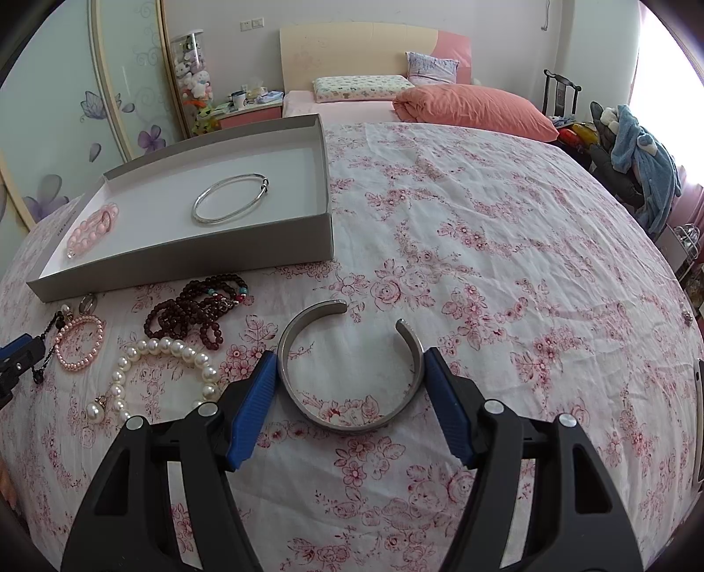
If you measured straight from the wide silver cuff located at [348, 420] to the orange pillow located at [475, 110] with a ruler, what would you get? 1167 mm
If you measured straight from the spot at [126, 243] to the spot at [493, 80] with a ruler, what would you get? 2810 mm
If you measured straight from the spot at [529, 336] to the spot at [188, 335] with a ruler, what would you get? 193 mm
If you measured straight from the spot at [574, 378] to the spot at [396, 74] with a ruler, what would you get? 2236 mm
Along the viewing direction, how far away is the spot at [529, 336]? 128 mm
